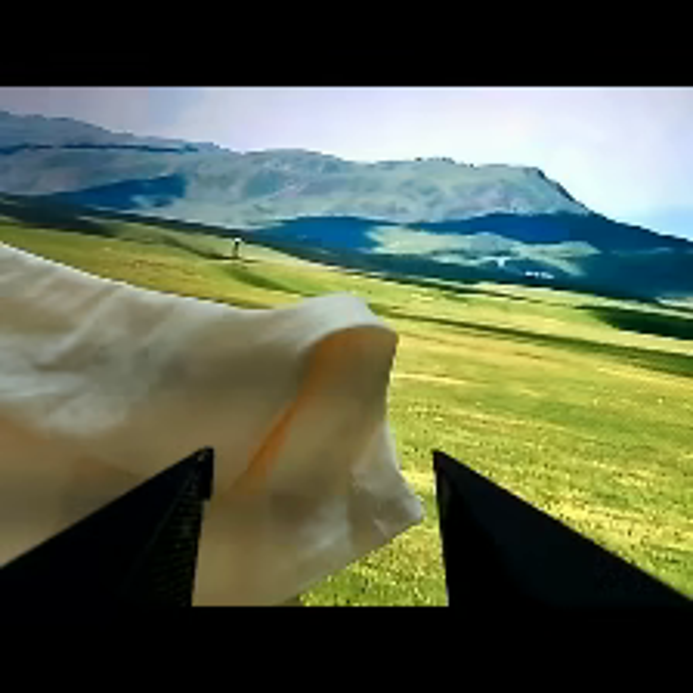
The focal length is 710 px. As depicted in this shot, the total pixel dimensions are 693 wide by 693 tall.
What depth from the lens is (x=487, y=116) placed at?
0.459m

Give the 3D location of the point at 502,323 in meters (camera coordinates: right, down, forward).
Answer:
(0.126, -0.038, 0.445)

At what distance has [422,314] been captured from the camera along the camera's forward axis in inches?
18.06

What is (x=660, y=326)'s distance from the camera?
422mm

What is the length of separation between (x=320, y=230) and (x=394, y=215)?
0.167ft

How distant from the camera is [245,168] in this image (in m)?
0.501

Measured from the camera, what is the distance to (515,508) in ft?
0.315

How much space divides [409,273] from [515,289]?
2.64 inches

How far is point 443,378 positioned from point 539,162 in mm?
151

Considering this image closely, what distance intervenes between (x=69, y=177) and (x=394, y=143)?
0.799 feet

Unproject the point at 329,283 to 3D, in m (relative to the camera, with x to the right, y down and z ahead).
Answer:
(0.019, -0.068, 0.477)

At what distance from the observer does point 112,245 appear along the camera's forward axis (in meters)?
0.520

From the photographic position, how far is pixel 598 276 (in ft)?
1.429

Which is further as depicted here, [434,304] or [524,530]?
[434,304]

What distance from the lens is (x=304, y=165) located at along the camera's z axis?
1.607 ft

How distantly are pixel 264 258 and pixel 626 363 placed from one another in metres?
0.241

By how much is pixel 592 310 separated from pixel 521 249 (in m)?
0.058

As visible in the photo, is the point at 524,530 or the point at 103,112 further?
the point at 103,112

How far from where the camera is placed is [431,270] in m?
0.462

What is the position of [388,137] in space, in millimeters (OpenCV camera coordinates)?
(58, -165, 476)
